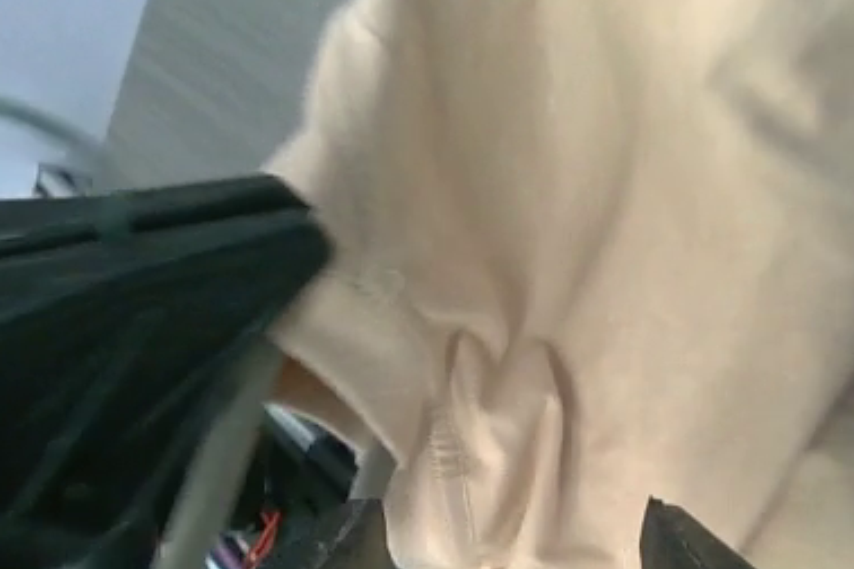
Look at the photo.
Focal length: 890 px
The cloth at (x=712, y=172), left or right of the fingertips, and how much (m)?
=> 0.055 right
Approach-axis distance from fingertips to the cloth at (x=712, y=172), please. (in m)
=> 0.129
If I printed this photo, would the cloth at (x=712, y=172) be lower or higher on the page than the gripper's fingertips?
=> higher
